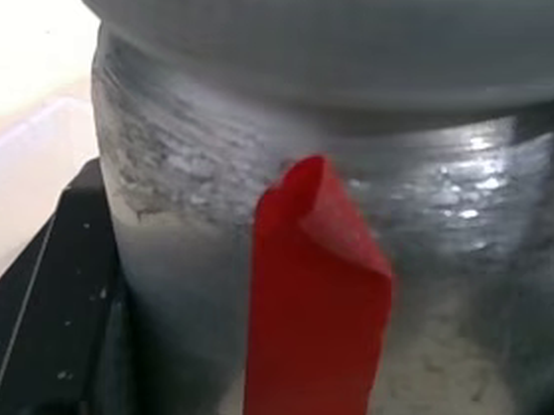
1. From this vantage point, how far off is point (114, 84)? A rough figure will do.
I'd estimate 6 cm.
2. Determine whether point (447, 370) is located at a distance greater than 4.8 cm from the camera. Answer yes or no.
yes
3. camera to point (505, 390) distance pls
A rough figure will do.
Point (505, 390) sits about 6 cm away.
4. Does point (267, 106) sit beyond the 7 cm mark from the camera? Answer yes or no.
no
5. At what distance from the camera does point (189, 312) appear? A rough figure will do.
That's 6 cm.
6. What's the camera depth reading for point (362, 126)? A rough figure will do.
Around 5 cm.
